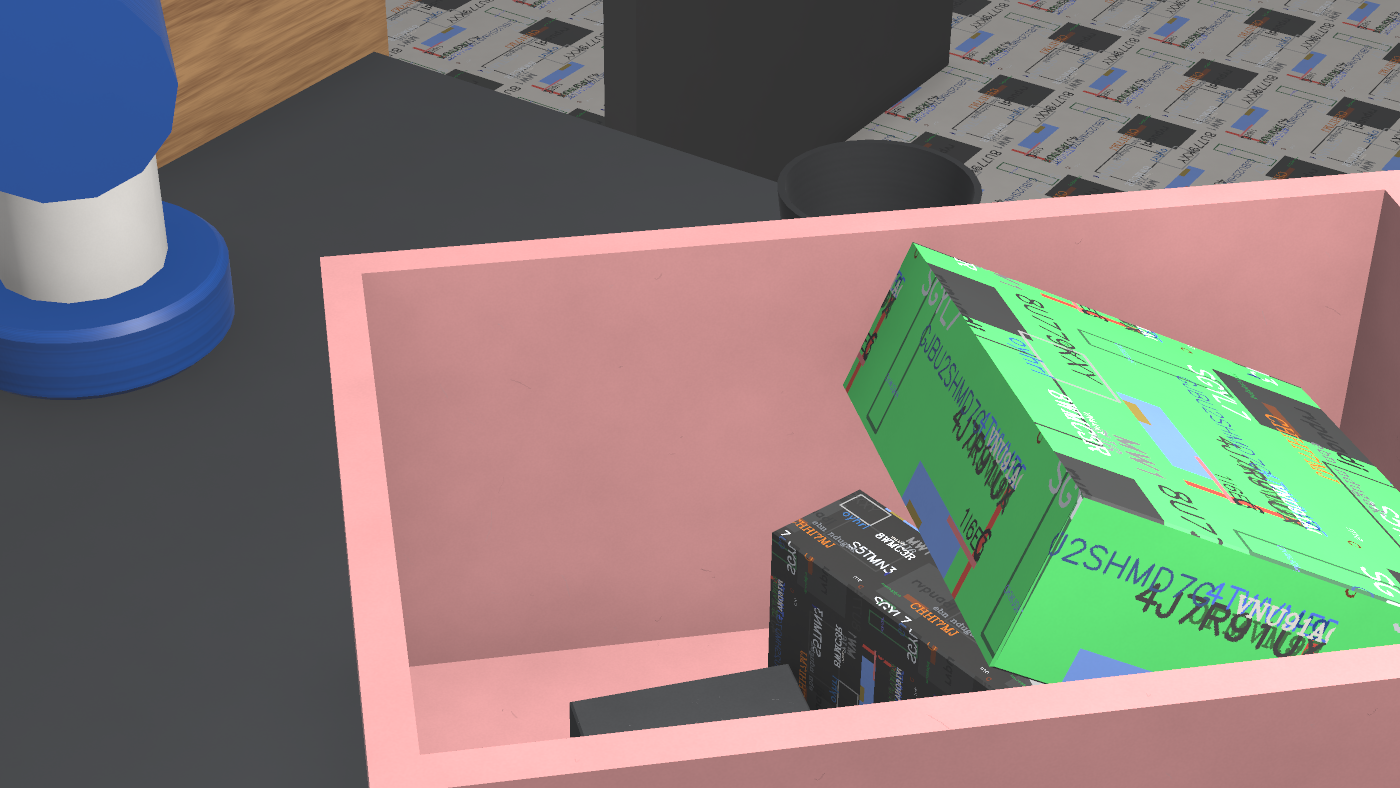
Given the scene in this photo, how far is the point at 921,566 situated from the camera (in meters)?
0.778

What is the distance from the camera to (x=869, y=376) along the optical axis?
2.640 feet

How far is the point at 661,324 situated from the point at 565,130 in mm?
441

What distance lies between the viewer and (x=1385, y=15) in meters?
3.532

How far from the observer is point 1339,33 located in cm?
347.8

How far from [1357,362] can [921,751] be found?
34.1 cm

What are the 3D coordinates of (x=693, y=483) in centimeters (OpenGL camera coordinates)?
(-0.2, -3.2, -84.8)

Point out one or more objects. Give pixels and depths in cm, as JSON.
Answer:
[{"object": "box", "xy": [1117, 485], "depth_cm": 65.5}]

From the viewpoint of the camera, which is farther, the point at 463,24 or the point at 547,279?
the point at 463,24

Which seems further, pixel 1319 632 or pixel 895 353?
pixel 895 353

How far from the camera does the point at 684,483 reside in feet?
2.781

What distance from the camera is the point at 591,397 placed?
0.821 meters

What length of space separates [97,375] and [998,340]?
1.446 feet

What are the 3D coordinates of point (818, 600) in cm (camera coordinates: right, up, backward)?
(3.9, -6.8, -78.6)

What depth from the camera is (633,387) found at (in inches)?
32.34

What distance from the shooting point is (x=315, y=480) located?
973mm

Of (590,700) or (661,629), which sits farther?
(661,629)

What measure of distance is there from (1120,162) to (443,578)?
240.4 cm
